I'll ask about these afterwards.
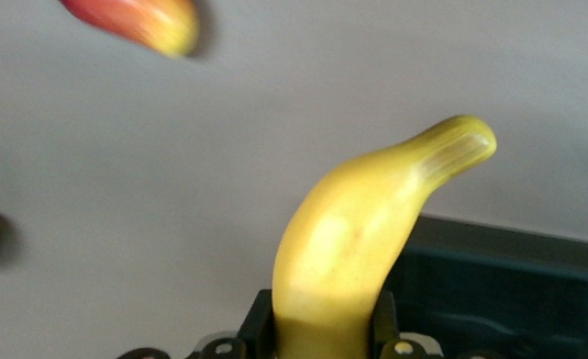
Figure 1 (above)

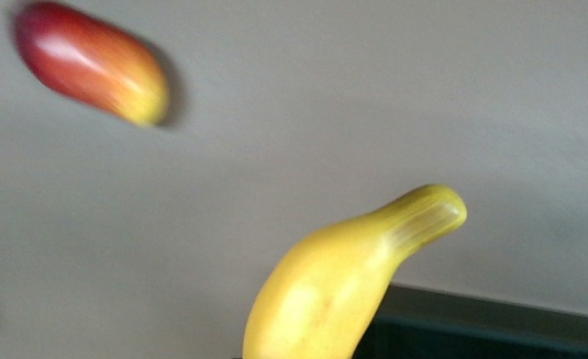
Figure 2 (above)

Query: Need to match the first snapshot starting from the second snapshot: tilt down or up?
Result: down
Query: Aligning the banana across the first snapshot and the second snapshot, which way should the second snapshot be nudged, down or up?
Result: up
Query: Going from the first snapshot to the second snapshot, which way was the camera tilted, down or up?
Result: up
